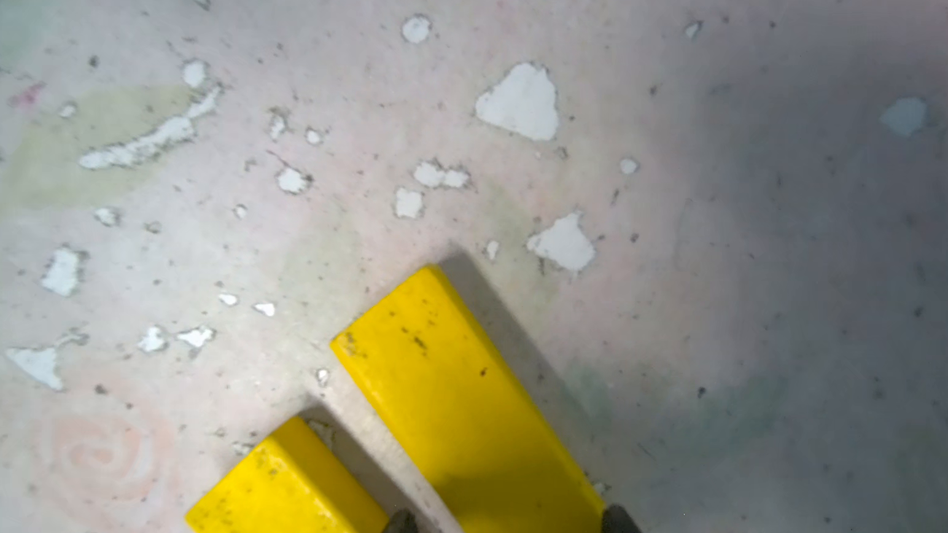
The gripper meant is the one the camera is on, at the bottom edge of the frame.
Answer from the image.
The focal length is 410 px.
In this image, the depth of the yellow block near 417,354 is roughly 3.8 inches.
In the tool frame, the up-or-down offset from the tool line to the yellow block near 417,354 is 1.3 inches up.
Seen from the wrist camera, the yellow block near 417,354 is offset from the fingertips by 0.8 inches to the left.
